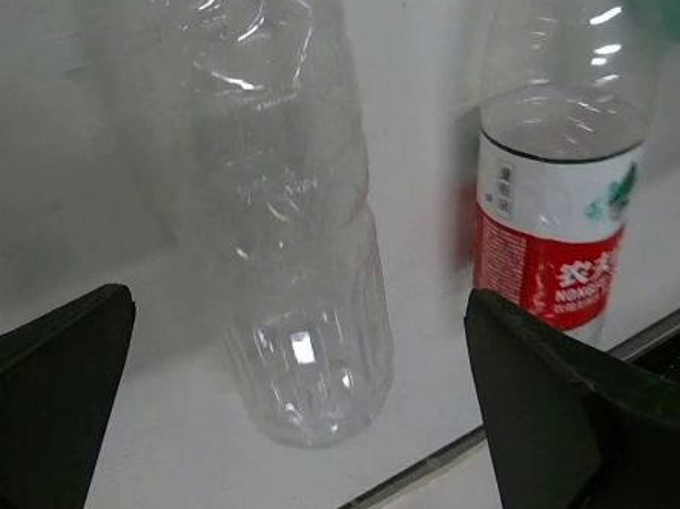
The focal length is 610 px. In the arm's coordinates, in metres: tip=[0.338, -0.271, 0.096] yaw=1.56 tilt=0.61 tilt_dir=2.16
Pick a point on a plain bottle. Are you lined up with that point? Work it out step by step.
Plain bottle: pixel (238, 112)
Going straight down, the gripper lands at: (229, 224)
Error right in the picture ≈ 0.003 m
Error up in the picture ≈ 0.036 m
Picture right, in the arm's axes = (cos(yaw), sin(yaw)) = (cos(1.56), sin(1.56)) = (0.011, 1.000)
Picture up, in the arm's axes = (-sin(yaw), cos(yaw)) = (-1.000, 0.011)
Move = error right × picture right + error up × picture up = 0.003 × (0.011, 1.000) + 0.036 × (-1.000, 0.011) = (-0.036, 0.003) m
Goal = tip + move = (0.338, -0.271) + (-0.036, 0.003) = (0.302, -0.268) m
Length of the move = √((-0.036)² + 0.003²) = 0.036 m
Lined up (within 0.02 m)? 0.036 ≥ 0.02, so no
